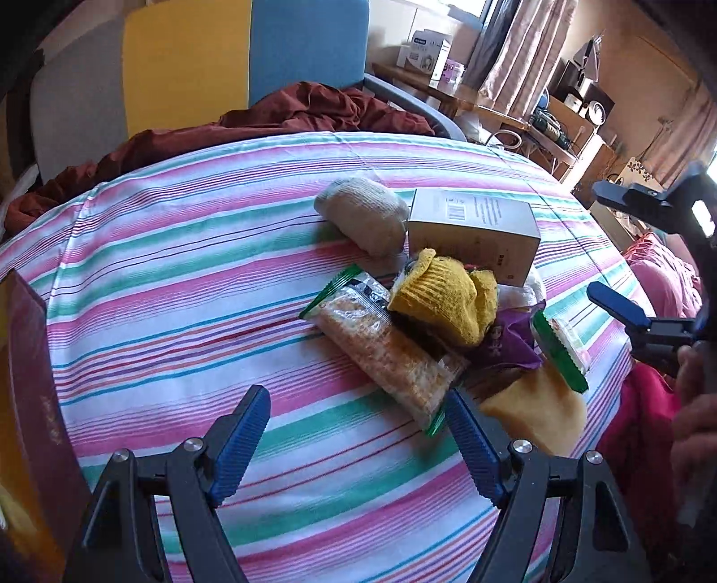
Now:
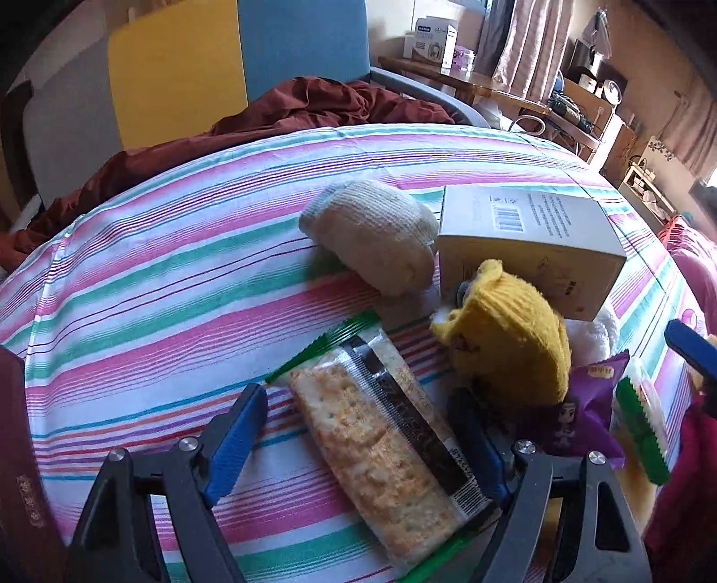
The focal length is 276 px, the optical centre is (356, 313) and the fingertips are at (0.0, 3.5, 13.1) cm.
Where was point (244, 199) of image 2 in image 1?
[264, 183]
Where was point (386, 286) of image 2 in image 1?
[373, 249]
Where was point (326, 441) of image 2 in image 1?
[352, 340]
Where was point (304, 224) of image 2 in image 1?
[318, 204]
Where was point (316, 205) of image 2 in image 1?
[328, 191]
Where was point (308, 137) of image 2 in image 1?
[312, 139]
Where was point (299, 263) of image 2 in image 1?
[312, 231]
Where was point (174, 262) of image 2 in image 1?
[210, 223]
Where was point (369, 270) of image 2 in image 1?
[361, 238]
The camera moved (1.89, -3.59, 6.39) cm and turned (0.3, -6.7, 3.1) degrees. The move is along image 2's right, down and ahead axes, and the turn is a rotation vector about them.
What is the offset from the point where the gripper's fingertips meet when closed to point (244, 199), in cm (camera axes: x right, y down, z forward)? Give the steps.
Match in image 1: (264, 183)
Lens distortion: large, but it mostly cancels out here
Without the rotation = (264, 183) rotated by (-0.3, 6.7, -3.1) degrees = (292, 193)
Parallax in x = 292 - 244 = 48 px
Pixels from centre = 292 - 356 = -64 px
Depth = (focal length · move right - pixels from centre · move ahead) / parallax = (276 · 1.89 - (-64) · 6.39) / 48 = (521.64 - (-408.96)) / 48 = 930.6 / 48 = 19.4 cm
Right of the camera ≈ -8.9 cm
Down from the camera ≈ -9.1 cm
Offset = (right, down, depth) - fingertips = (-8.9, -9.1, 19.4) - (0.0, 3.5, 13.1) = (-8.9, -12.6, 6.3) cm
If I closed now, would that point be between the fingertips? no
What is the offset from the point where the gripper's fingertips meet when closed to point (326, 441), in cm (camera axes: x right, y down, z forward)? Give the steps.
Match in image 1: (352, 340)
Lens distortion: too large to triangulate
Estimated depth ≈ 9.5 cm
Right of the camera ≈ -1.1 cm
Down from the camera ≈ 4.8 cm
Offset = (right, down, depth) - fingertips = (-1.1, 4.8, 9.5) - (0.0, 3.5, 13.1) = (-1.1, 1.3, -3.6) cm
If I closed now, would that point be between the fingertips? maybe
